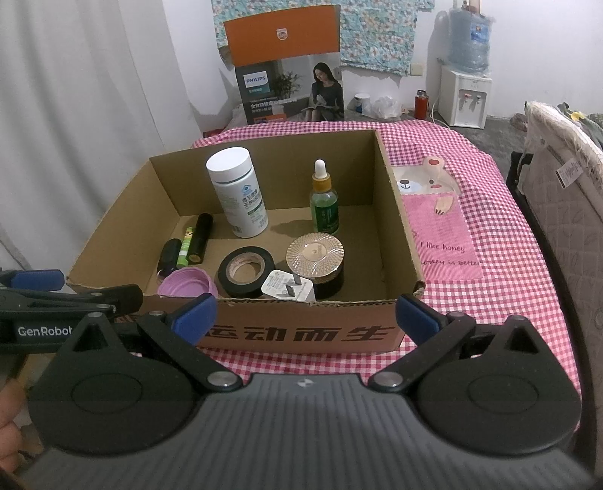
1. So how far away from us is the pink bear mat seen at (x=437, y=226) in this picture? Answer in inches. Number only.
14.6
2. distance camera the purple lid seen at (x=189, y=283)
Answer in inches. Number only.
12.3
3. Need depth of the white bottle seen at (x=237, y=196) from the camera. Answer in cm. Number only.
32.8
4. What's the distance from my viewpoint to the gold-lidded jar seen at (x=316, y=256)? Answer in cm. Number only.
29.0
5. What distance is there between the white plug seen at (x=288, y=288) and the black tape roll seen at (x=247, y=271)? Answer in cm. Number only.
7.2
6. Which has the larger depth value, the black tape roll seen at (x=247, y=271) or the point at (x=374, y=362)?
black tape roll seen at (x=247, y=271)
